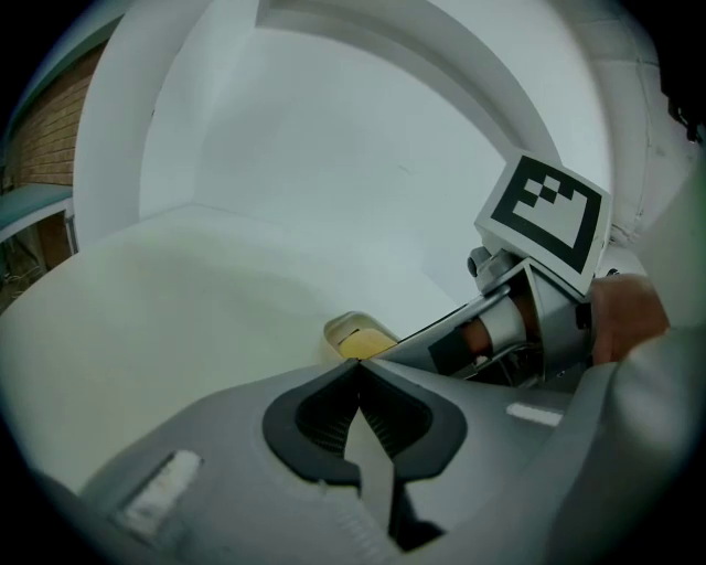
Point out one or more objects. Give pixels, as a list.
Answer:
- dish (344, 329)
- soap (363, 344)

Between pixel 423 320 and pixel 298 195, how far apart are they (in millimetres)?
432

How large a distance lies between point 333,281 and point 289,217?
0.272 meters

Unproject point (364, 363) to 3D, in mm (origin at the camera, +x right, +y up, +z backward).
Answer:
(6, -53, -99)

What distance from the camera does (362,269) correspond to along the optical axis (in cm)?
39.0

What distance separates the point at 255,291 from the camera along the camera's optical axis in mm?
192

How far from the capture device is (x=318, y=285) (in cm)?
26.6

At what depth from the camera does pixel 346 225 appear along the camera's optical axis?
1.591 ft

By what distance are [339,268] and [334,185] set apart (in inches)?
9.65

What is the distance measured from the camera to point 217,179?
0.330 meters

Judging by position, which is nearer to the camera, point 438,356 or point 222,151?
point 438,356

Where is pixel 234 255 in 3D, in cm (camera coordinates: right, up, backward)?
(-19.5, 3.9, -23.1)

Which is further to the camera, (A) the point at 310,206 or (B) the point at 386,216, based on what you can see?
(B) the point at 386,216

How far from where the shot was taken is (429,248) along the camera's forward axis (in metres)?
0.584

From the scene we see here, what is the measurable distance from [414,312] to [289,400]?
0.296 m

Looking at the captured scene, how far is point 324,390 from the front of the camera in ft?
0.222

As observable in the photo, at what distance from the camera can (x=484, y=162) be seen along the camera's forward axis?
44.2cm
